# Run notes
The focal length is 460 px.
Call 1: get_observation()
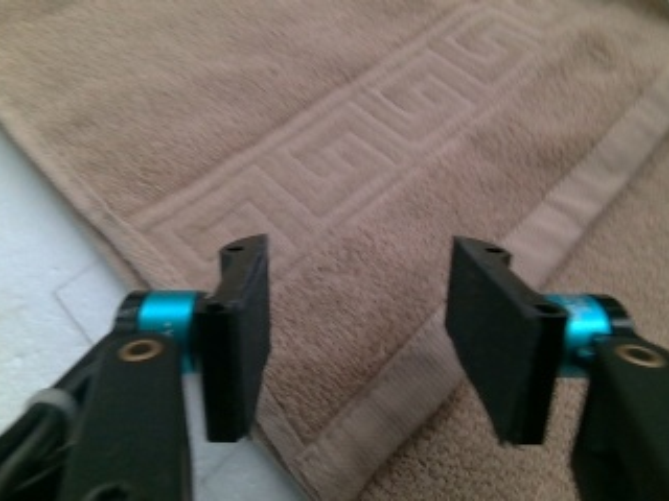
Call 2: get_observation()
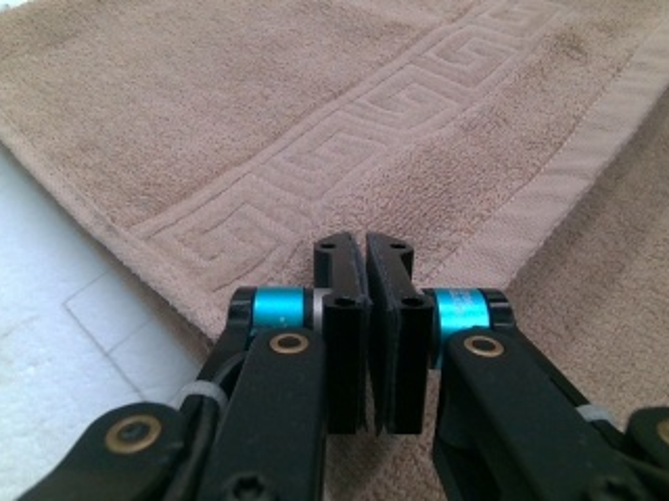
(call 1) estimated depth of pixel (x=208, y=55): 18.9 cm
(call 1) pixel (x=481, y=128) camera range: 17.8 cm
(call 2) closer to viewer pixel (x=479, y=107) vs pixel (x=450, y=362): pixel (x=450, y=362)
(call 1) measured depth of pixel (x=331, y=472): 9.3 cm
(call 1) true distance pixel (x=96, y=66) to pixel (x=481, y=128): 15.4 cm
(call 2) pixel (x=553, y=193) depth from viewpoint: 16.7 cm
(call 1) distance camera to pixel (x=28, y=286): 13.0 cm
